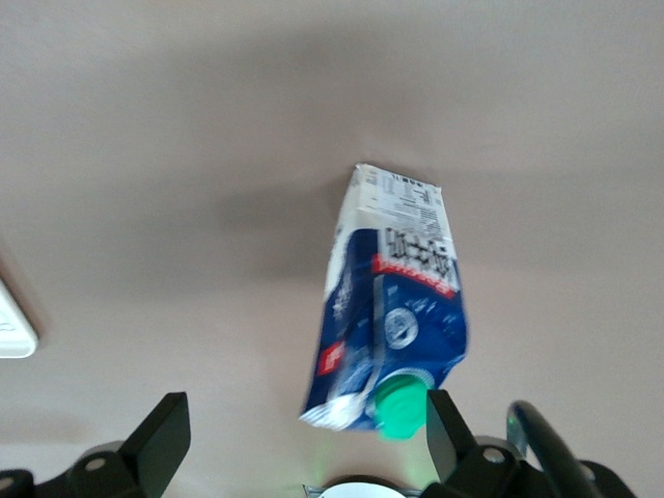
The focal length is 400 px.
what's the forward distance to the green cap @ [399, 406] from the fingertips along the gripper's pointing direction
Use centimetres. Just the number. 2.8
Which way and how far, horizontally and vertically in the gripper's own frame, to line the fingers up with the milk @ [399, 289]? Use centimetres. right 4.4; up 3.5
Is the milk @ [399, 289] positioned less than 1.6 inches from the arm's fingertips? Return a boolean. False
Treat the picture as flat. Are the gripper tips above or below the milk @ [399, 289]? Below
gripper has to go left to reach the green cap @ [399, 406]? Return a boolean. False
